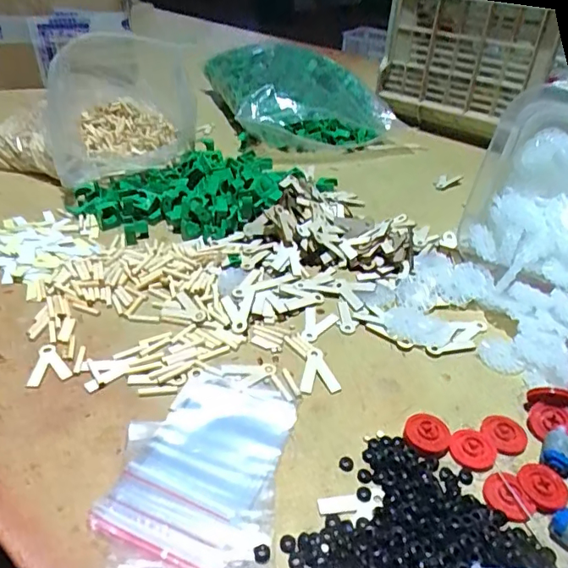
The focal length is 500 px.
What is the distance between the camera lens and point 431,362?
0.43 m

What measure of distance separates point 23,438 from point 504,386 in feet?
1.22

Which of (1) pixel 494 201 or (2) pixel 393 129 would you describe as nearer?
(1) pixel 494 201

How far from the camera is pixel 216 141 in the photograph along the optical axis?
0.84 metres

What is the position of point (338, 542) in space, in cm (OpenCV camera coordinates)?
(3.3, 15.7, 30.3)

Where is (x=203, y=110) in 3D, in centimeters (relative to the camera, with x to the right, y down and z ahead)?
(-15.9, -34.4, 98.8)

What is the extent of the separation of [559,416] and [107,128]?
682 mm

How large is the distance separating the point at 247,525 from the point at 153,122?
0.61 m

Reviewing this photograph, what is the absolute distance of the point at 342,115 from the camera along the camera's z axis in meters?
0.78

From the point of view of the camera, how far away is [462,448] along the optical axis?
1.179 ft

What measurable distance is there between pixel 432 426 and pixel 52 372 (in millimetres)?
299

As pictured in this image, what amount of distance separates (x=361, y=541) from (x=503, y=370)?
0.21 metres

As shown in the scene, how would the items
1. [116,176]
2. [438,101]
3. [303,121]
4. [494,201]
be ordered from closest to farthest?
[494,201] → [116,176] → [303,121] → [438,101]

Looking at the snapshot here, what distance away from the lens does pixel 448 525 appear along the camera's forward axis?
0.981 ft

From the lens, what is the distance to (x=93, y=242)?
0.55 metres

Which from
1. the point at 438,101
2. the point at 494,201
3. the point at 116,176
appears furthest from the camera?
the point at 438,101

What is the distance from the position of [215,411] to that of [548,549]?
0.776ft

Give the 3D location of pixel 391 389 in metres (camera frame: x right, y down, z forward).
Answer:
(0.088, 0.087, 0.409)

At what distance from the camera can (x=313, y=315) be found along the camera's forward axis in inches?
18.64

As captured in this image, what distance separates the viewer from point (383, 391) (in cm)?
40.7

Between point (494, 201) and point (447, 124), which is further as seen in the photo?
point (447, 124)

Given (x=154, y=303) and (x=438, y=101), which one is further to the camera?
(x=438, y=101)

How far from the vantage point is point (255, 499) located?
32.4cm
